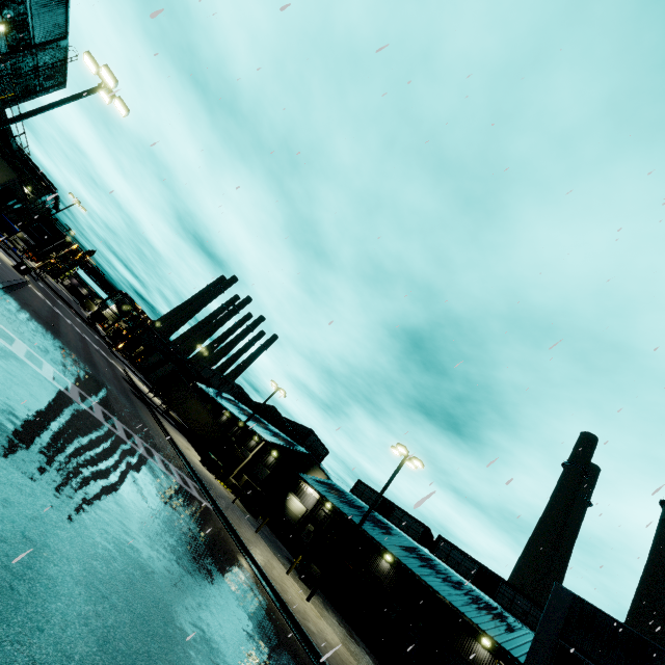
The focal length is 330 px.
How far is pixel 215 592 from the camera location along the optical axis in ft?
32.1

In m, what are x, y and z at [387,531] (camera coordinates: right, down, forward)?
(5.16, 18.83, 31.47)

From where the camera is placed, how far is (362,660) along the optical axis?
59.0 ft

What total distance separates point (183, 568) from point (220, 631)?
199 cm

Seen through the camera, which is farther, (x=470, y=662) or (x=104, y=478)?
(x=470, y=662)

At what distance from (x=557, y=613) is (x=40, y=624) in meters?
25.1

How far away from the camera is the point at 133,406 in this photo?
26688 millimetres

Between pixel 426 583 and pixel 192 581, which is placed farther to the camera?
pixel 426 583

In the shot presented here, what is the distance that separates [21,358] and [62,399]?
7.29 feet

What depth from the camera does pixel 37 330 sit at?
66.2ft

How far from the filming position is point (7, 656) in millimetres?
3699

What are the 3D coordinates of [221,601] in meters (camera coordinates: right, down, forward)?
(-3.21, 7.80, 9.66)

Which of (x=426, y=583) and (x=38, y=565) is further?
(x=426, y=583)

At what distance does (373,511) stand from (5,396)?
117 feet

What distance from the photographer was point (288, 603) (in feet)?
47.1

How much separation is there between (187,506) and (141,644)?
34.6 ft

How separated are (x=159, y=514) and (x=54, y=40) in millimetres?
35010

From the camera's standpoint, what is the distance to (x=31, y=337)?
17.5 metres

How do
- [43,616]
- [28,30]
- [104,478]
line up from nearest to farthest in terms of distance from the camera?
1. [43,616]
2. [104,478]
3. [28,30]

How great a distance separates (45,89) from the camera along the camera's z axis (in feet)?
101

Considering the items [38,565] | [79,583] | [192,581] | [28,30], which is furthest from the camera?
[28,30]

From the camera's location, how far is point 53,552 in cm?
563

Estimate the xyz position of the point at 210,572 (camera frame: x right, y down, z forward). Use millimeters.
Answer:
(-3967, 7783, 10805)
